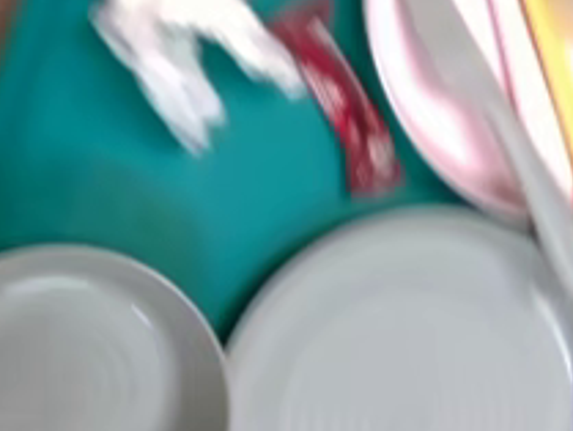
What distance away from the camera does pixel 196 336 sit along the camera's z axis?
0.33 meters

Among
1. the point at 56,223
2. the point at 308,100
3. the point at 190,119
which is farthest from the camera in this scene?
the point at 308,100

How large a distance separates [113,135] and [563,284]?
0.666ft

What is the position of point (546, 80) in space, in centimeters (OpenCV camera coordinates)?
(11.3, -5.8, 39.0)

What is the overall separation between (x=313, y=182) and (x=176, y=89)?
8.2cm

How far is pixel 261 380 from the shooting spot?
0.37 meters

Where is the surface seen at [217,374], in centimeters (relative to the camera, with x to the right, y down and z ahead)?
(-2.5, 5.8, 32.4)

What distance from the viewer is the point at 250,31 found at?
33.4cm

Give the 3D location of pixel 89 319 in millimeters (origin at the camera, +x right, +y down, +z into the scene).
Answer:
(-77, 41, 346)

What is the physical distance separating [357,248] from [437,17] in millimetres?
100

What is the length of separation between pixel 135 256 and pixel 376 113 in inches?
4.42

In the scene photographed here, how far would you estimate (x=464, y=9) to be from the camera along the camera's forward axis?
0.38 m

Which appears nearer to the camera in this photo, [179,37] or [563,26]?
[179,37]

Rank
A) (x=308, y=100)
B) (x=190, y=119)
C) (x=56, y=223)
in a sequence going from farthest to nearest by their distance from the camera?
(x=308, y=100) → (x=56, y=223) → (x=190, y=119)

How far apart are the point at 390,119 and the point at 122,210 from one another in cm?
11.8

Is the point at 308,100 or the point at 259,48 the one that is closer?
the point at 259,48

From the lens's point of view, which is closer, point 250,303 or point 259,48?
point 259,48

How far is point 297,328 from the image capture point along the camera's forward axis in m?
0.37

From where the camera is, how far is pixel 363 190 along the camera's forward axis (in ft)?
1.22

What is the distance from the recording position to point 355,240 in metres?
0.37

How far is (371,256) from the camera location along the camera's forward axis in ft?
1.24

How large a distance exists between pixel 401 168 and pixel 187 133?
0.10 meters

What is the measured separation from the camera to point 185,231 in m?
0.36
